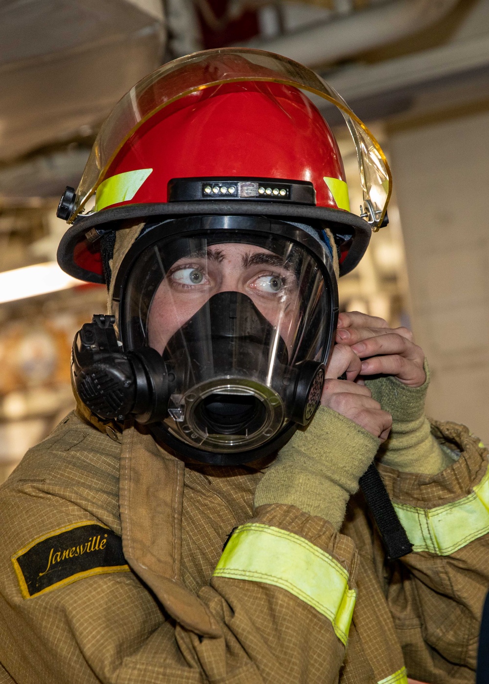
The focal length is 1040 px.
### teleop here, will the full-face respirator mask at pixel (x=213, y=335) fit between the pads at 10 inches open? (Y/N)
Y

### Along the viewing direction, how far away is the coat sleeve cuff at pixel (x=442, y=480), in inches? Leave out the unit.
36.4

### How far apart are the red fire helmet at pixel (x=222, y=155) and the coat sleeve cuff at pixel (x=442, y=480) in real space, point to point, in inches? Leave out the unit.
13.7

